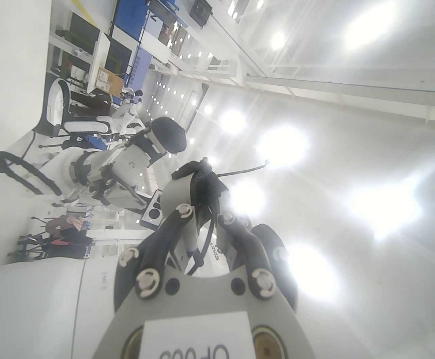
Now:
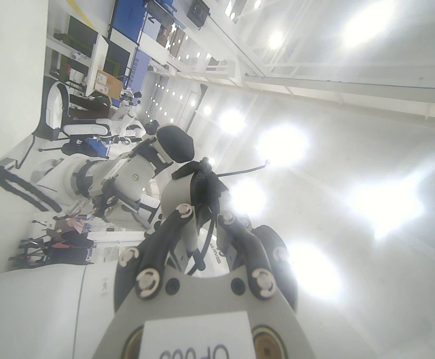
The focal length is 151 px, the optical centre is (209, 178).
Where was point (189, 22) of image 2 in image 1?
[191, 21]
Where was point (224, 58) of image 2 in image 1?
[226, 58]
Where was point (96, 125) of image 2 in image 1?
[96, 122]
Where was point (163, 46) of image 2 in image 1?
[165, 44]
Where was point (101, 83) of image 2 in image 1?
[102, 81]
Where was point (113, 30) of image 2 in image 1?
[115, 27]
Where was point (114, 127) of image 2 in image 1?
[114, 125]
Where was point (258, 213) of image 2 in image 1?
[257, 213]
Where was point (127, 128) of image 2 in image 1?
[127, 126]
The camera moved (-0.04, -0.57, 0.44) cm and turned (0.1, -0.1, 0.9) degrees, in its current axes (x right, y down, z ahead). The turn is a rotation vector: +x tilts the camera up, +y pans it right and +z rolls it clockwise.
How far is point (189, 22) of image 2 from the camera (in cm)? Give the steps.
Same point in image 1: (191, 21)
Lens distortion: small
With the camera's turn undone = (191, 21) rotated by (-0.1, 0.1, -0.9) degrees = (189, 22)
Parallax in x = 189 − 189 = 0 px, too small to triangulate
Estimated depth ≈ 404.4 cm
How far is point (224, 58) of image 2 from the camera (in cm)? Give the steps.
Same point in image 1: (226, 58)
Lens distortion: small
With the camera's turn undone = (226, 58) rotated by (-0.1, 0.1, -0.9) degrees = (224, 58)
Parallax in x = 224 − 224 = 0 px, too small to triangulate
Estimated depth ≈ 464.5 cm
